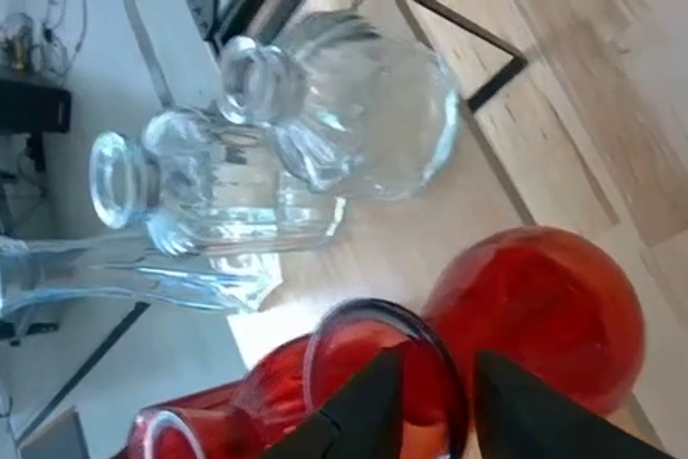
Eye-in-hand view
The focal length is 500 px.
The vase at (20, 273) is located 0.19 m from the end effector's fingertips.
